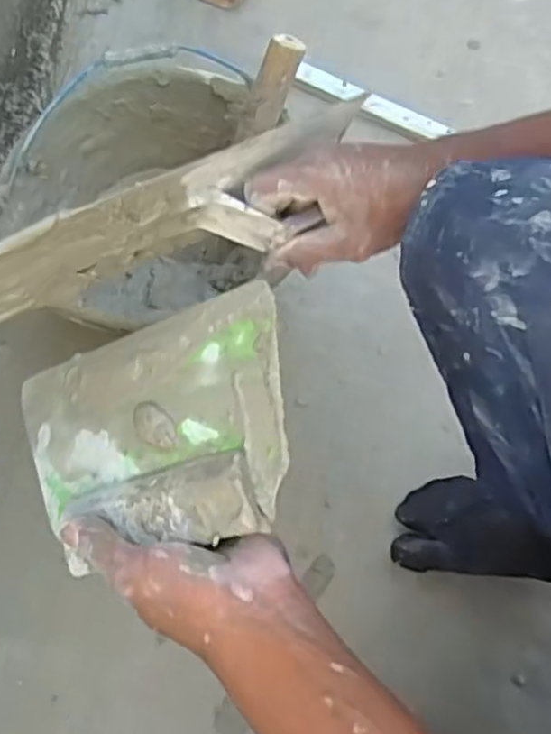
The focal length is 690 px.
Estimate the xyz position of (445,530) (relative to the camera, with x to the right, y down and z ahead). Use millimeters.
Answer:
(154, 146, 698)

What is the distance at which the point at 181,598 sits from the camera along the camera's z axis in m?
0.37

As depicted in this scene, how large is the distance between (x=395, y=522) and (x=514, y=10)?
2.451 feet

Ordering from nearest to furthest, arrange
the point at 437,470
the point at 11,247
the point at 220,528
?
the point at 11,247
the point at 220,528
the point at 437,470

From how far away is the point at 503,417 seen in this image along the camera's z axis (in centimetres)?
36.8

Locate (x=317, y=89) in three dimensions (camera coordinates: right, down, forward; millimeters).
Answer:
(56, -373, 895)

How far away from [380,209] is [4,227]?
354mm

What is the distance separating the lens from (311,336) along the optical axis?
0.78 meters

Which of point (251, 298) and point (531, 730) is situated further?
point (531, 730)

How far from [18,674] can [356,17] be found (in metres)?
0.91

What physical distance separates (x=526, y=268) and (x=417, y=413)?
0.46m

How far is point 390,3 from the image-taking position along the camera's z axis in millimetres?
970

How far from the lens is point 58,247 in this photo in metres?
0.36

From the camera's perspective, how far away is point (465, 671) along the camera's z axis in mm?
684

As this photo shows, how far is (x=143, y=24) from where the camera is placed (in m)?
0.95

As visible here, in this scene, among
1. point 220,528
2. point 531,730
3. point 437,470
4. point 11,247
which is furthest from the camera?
point 437,470

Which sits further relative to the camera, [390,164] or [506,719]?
[506,719]

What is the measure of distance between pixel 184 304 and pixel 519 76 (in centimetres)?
59.4

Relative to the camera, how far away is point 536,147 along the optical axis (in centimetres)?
41.3

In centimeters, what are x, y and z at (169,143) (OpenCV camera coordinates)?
(-11.6, -24.7, 72.6)

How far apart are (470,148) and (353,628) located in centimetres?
45.4

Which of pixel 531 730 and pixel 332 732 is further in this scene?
pixel 531 730

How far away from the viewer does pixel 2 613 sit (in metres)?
0.66
